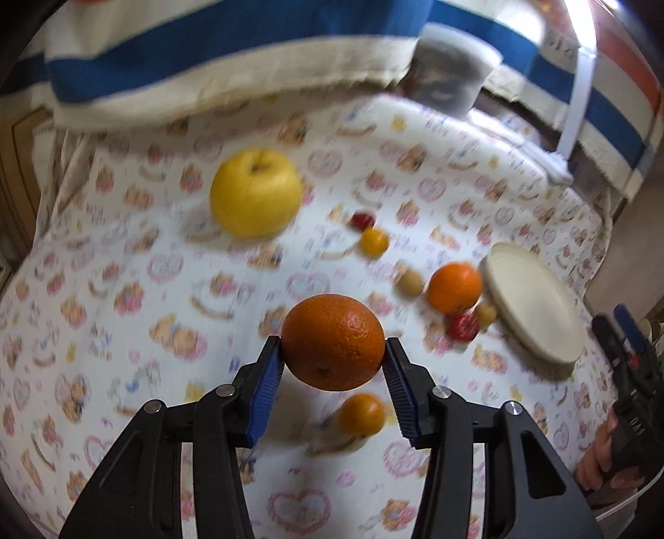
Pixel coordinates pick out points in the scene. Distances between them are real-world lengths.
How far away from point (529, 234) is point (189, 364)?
1.560ft

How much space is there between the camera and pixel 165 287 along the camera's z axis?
181mm

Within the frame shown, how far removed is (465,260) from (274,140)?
266 mm

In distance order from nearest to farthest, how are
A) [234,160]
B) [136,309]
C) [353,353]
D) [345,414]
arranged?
[353,353] < [345,414] < [136,309] < [234,160]

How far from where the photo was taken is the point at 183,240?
219 mm

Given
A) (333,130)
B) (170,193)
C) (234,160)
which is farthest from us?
(170,193)

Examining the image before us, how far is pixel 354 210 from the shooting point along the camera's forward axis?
29.1 cm

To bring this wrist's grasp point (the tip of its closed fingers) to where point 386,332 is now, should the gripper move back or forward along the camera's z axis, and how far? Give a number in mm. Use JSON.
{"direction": "forward", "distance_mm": 68}

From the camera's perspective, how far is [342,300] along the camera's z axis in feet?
0.367

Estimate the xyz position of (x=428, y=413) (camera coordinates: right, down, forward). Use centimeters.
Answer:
(3.1, 4.3, 6.8)

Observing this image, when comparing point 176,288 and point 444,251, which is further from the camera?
point 444,251

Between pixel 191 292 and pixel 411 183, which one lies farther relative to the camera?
pixel 411 183

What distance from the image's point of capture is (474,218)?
0.307 m

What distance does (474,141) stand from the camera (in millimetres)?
228

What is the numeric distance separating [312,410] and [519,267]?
1.132 feet

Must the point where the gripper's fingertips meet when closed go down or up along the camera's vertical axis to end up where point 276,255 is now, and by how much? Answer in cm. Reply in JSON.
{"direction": "up", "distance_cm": 5.5}

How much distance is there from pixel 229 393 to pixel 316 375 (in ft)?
0.140

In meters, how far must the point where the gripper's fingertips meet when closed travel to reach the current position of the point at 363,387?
0.058

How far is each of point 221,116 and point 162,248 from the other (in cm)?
14.7

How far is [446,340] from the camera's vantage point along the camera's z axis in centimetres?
20.3

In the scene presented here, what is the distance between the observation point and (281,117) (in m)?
0.218

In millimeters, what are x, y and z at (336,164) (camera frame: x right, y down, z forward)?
(6, -122, 258)

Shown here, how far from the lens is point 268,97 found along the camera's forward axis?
0.202 meters

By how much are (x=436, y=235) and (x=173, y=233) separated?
30.9cm

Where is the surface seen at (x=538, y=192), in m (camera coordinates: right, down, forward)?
(0.303, -0.123, 0.264)

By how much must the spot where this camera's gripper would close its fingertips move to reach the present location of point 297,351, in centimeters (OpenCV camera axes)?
(-1.4, -0.3, -2.6)

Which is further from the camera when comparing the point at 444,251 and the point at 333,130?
the point at 444,251
